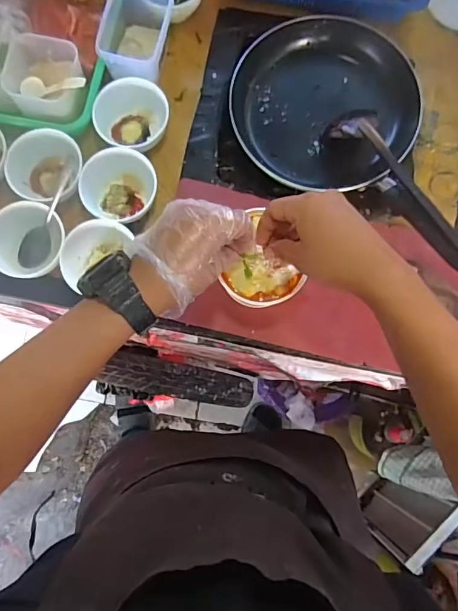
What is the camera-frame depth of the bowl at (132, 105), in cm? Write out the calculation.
Edges: (91, 115), (169, 115)
True size parallel to the image plane ≈ 9.9 cm
Apparent size = 169 − 91 = 78 px
Focal length ≈ 460 px
Distance from the camera = focal length × true size / apparent size = 460 × 9.9 / 78 = 58.4 cm
